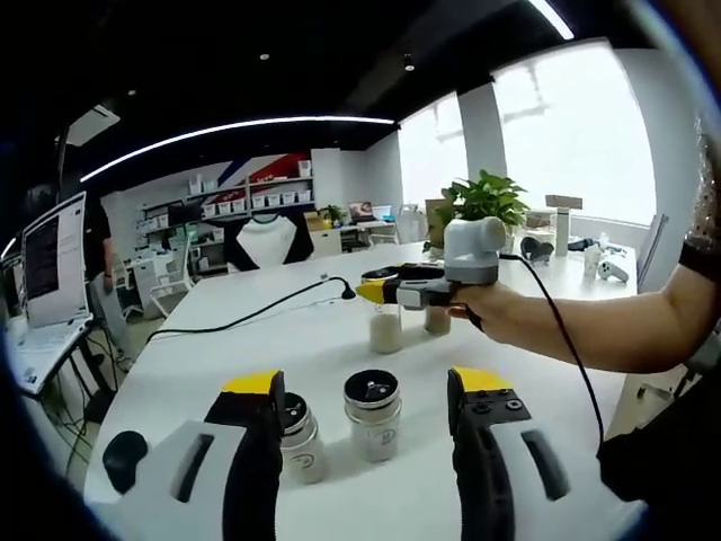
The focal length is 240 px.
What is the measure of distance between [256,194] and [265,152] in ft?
3.250

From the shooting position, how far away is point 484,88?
2017mm

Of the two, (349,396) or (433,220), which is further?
(433,220)

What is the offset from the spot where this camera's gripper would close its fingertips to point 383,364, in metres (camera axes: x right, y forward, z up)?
(0.026, 0.206, -0.091)

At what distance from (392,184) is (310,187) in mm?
1817

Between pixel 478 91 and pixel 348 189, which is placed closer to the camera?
pixel 478 91

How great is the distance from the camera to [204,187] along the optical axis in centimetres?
401.3

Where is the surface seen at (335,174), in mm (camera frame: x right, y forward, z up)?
(-754, 5122, 2182)

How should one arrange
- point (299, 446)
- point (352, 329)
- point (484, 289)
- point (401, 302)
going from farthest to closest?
point (352, 329) > point (401, 302) > point (484, 289) > point (299, 446)

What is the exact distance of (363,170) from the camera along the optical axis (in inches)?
212.87

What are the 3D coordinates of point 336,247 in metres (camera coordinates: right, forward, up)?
(-0.404, 3.004, 0.276)

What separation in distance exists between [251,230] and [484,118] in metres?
2.835

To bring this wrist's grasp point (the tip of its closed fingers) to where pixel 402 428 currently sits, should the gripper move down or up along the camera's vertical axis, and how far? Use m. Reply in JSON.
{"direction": "down", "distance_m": 0.120}

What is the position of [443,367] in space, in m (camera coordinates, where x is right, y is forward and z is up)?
(0.107, 0.305, -0.141)

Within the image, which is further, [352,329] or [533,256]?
[533,256]

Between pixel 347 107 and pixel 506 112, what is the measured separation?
8.790 feet

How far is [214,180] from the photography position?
4182 millimetres

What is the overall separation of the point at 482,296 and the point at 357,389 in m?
0.170

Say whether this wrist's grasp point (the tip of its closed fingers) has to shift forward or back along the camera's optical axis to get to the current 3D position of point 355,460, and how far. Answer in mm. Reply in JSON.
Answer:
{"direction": "forward", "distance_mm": 49}

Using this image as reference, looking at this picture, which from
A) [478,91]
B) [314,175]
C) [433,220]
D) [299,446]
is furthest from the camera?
[314,175]

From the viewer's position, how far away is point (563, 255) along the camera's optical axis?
32.57 inches

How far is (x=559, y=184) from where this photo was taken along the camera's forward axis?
166.1cm

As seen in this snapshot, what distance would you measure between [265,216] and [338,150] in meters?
4.647

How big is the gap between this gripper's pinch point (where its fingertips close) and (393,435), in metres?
0.105

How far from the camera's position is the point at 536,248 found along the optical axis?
0.757 m

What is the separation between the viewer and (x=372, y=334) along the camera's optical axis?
36.0cm

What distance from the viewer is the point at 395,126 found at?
4.041 m
